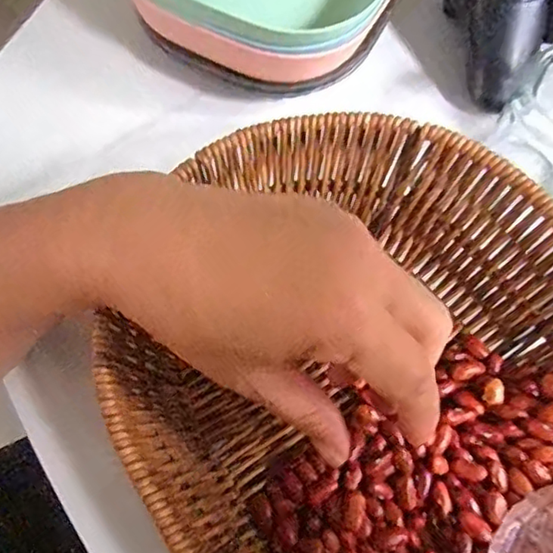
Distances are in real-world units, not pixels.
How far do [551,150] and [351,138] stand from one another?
13.5cm

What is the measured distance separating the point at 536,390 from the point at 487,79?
7.17 inches

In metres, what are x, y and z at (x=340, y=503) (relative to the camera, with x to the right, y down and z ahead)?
(0.027, 0.096, 0.242)

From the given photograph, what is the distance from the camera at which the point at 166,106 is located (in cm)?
35.5

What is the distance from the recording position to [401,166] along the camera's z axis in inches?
11.32

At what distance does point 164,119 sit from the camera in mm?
354

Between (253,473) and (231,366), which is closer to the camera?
(231,366)

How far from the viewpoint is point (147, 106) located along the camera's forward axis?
0.353 meters

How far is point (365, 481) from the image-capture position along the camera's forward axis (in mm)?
246

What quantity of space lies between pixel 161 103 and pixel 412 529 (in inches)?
10.37

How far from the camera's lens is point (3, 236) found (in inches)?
8.22

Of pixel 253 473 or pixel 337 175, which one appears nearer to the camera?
pixel 253 473

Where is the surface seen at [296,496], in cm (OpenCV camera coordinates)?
(0.9, 9.6, 24.8)

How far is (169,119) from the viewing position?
35.5cm

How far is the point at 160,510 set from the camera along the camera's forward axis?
195 mm

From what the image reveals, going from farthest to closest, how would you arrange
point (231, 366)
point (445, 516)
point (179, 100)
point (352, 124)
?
point (179, 100) > point (352, 124) > point (445, 516) > point (231, 366)

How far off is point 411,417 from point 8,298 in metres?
0.156

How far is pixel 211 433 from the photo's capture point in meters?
0.266

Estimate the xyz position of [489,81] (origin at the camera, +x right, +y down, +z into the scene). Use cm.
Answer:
(11.5, -10.4, 36.5)

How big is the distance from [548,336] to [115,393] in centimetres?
19.0

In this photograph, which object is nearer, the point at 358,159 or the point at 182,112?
the point at 358,159

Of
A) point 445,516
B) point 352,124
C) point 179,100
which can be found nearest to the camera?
point 445,516
